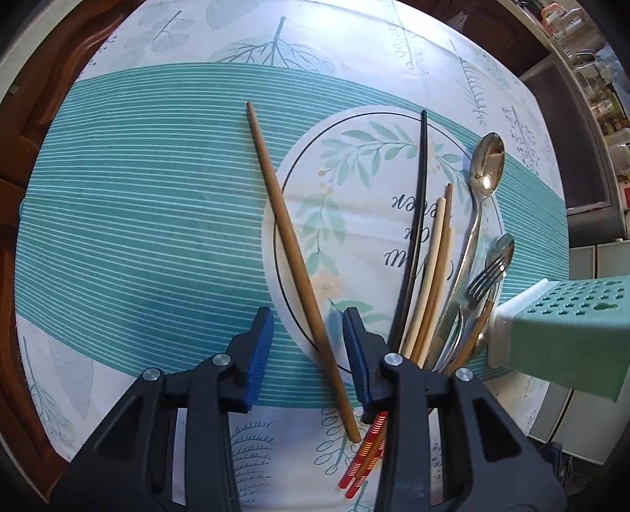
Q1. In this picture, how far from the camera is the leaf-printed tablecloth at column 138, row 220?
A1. 123mm

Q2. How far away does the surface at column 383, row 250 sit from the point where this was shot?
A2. 147mm

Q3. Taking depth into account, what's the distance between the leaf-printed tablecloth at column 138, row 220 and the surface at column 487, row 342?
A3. 279mm

